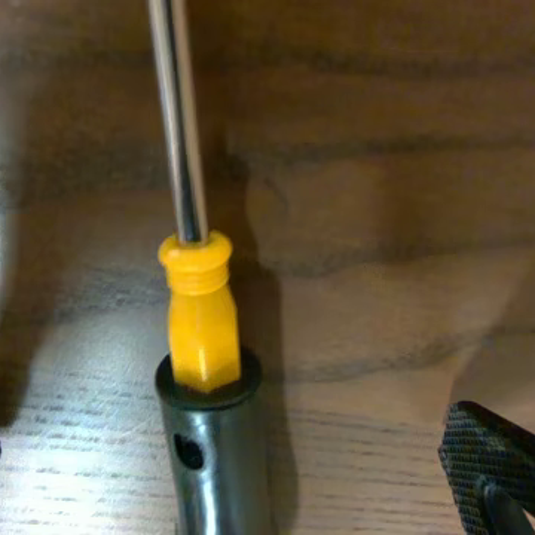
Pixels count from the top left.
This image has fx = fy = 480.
Query: How much space is there between your fingertips and the yellow-and-black stubby screwdriver? (Unit: cm)
Result: 2.3 centimeters
